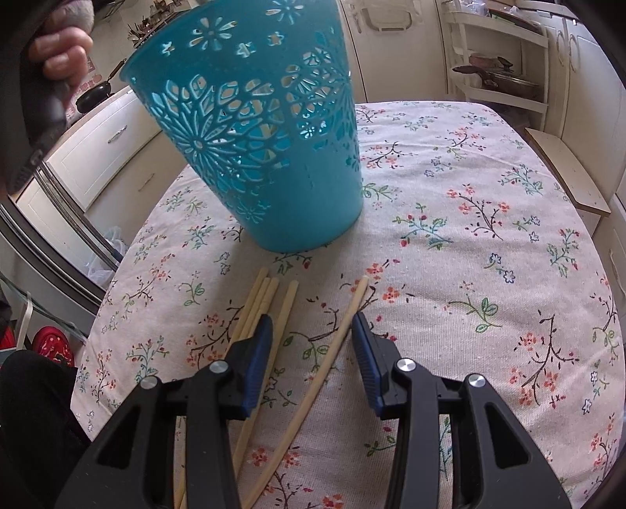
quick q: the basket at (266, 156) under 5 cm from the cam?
No.
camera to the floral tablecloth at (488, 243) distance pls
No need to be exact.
13 cm.
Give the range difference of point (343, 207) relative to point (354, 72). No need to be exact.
-61 cm.
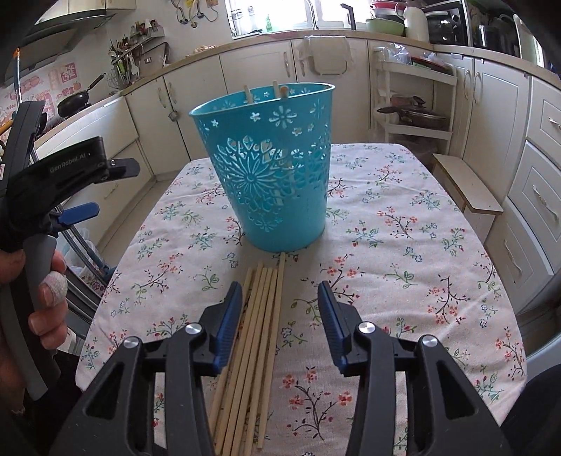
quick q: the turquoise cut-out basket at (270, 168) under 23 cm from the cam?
Yes.
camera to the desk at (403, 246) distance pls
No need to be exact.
21 cm.
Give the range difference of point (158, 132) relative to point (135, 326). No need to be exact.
92 cm.
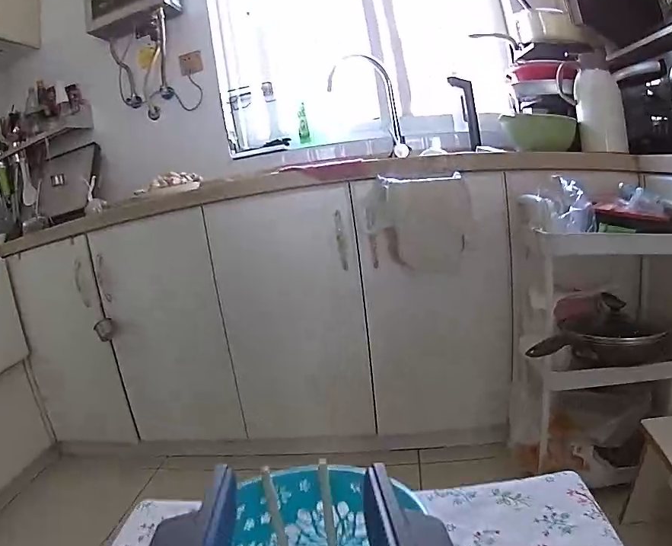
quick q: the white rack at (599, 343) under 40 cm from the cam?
No.
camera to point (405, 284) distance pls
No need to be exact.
112 cm.
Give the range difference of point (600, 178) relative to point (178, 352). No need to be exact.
-20 cm.
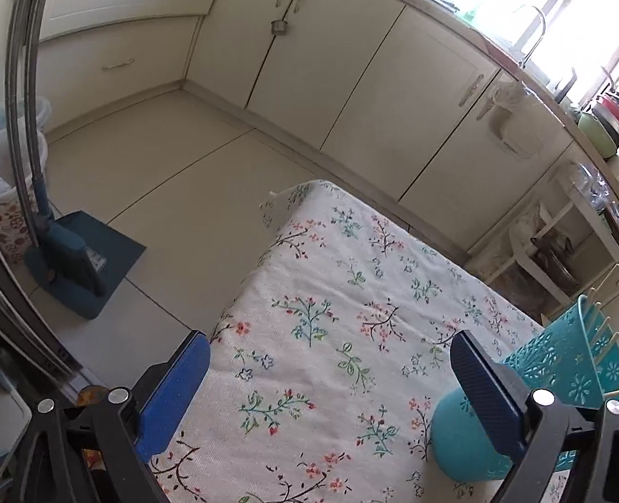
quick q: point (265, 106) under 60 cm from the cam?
No.
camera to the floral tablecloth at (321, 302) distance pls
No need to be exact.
25 cm.
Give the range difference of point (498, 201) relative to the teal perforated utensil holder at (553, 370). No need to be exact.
82 cm.
